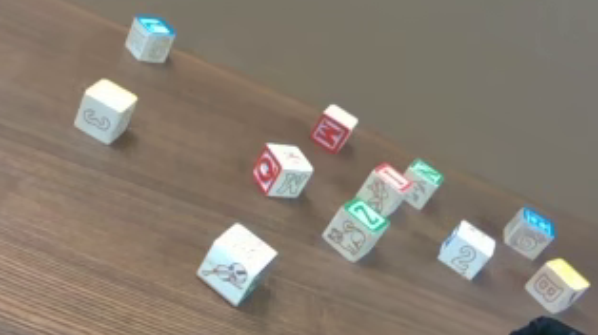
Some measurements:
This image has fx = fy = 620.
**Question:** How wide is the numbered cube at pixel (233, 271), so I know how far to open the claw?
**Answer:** Approximately 0.032 m.

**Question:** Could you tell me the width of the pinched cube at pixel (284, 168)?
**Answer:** Approximately 0.038 m.

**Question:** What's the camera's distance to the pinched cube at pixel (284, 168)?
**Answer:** Approximately 0.450 m.

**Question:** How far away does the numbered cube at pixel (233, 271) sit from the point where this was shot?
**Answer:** Approximately 0.347 m.

